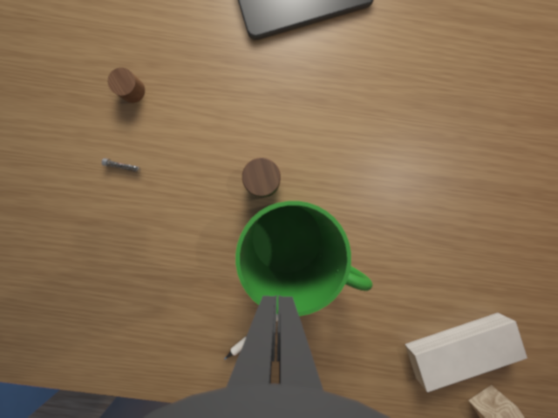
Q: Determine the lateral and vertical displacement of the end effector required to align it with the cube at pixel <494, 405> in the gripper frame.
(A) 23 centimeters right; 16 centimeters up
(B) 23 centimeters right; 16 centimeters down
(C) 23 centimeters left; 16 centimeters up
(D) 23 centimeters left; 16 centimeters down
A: B
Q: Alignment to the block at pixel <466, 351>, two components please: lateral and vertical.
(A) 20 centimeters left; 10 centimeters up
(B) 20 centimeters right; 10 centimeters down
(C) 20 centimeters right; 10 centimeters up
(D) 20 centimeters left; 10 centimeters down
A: B
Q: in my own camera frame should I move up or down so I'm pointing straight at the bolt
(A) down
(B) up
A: B
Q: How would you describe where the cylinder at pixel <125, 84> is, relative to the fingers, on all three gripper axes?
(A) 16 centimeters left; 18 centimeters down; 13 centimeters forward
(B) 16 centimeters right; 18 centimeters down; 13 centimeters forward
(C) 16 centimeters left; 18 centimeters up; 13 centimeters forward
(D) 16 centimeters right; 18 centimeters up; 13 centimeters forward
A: C
